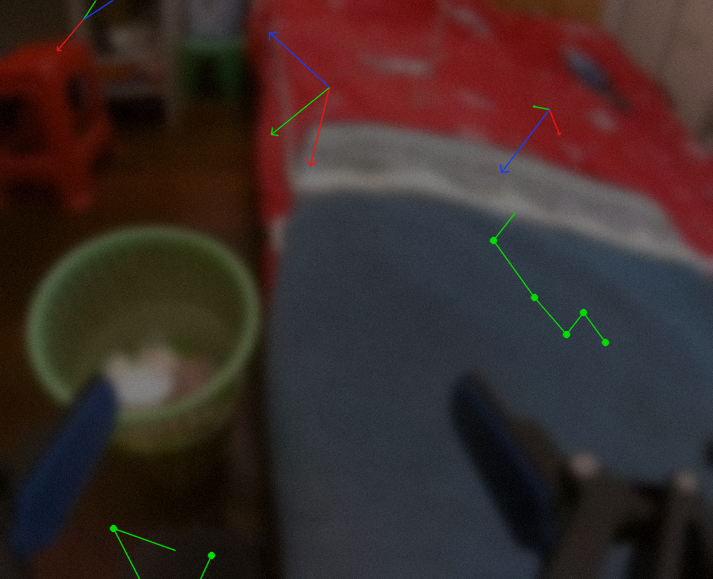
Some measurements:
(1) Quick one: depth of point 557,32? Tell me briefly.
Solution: It's roughly 135.5 cm from the lens.
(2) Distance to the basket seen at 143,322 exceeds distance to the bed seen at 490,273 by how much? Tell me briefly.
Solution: 18.1 cm farther.
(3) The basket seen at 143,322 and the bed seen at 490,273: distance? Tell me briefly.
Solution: About 49.1 cm, straight-line.
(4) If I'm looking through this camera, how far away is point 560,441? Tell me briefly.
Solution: Point 560,441 sits about 28.7 cm away.
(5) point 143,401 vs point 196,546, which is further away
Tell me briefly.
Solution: That would be point 143,401.
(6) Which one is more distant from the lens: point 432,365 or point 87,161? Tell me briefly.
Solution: Probably point 87,161.
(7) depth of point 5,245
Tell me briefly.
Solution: Point 5,245 sits about 90.9 cm away.
